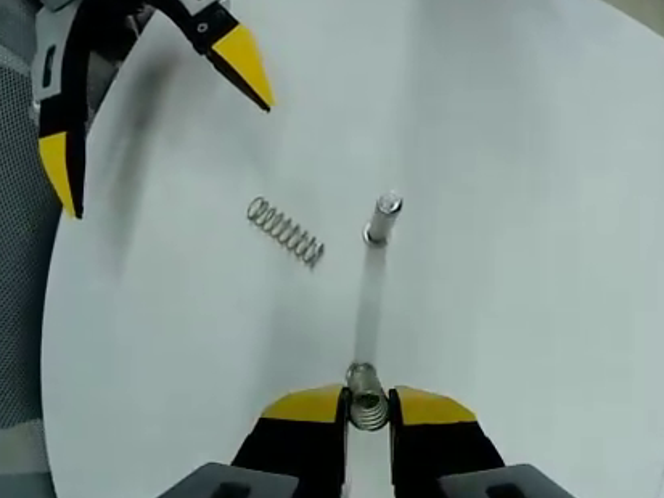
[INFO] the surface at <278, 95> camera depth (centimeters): 23.1
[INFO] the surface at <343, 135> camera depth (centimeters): 22.2
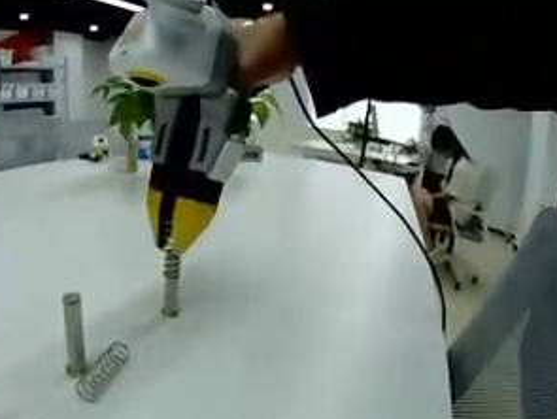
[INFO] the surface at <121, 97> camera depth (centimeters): 83.1
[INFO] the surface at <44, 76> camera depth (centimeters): 537.5
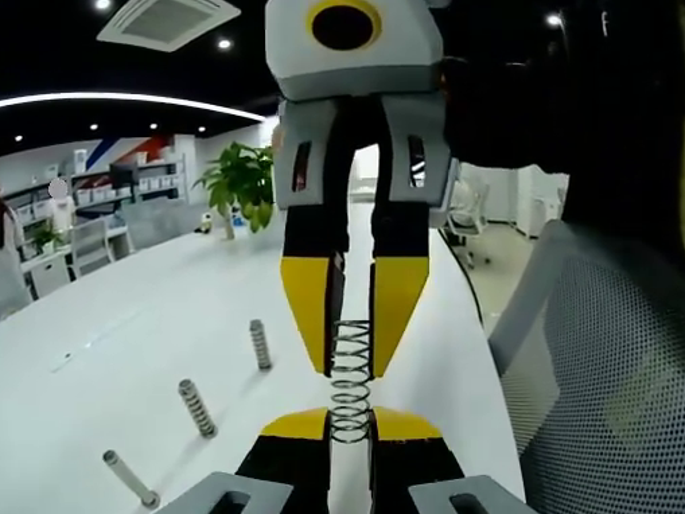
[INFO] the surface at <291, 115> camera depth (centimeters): 12.8
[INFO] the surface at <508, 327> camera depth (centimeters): 29.1
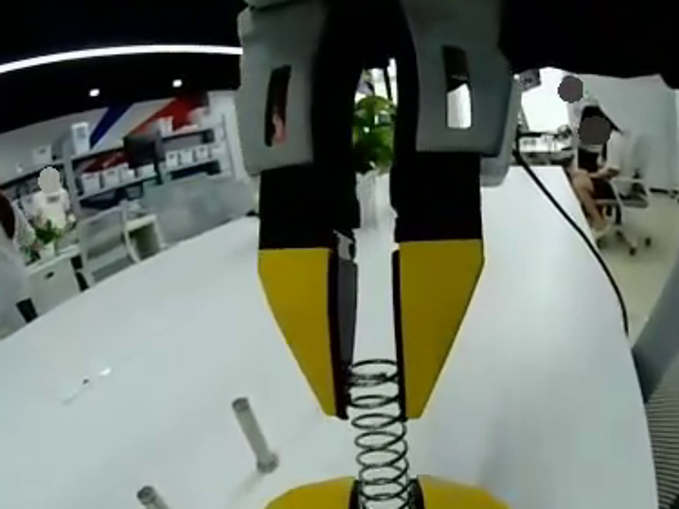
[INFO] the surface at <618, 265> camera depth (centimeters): 239.2
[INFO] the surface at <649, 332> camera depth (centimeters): 25.2
